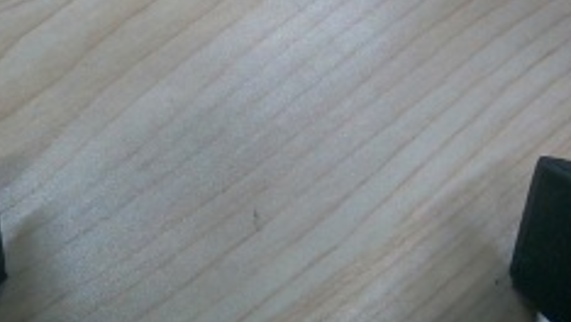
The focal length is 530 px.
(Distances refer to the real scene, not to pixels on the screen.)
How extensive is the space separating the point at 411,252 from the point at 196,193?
0.136 ft

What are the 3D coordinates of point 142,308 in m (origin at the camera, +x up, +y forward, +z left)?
(-0.026, 0.091, 0.025)

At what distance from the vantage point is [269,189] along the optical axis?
104mm

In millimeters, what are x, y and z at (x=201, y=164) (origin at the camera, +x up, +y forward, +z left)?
(-1, 104, 17)

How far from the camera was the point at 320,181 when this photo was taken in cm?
10.6

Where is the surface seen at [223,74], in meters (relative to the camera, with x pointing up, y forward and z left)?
(0.019, 0.113, 0.014)

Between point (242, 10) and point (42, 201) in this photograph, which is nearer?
point (42, 201)

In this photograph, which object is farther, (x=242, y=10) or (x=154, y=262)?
(x=242, y=10)

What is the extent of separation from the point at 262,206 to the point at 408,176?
3.0 centimetres

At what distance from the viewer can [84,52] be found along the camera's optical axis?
0.110 meters

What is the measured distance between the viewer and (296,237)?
10.0 centimetres

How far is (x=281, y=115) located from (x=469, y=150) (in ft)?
0.126

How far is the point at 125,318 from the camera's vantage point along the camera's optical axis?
0.090m

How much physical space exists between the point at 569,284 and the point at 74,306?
78 millimetres

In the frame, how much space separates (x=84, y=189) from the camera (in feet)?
0.321

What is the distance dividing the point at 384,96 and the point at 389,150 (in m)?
0.013

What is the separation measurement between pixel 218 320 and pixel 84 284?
2.5 centimetres

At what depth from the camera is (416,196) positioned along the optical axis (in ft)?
0.352

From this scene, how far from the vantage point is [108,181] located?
99 millimetres

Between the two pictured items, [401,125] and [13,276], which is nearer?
[13,276]

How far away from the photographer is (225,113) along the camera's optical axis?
4.29 inches
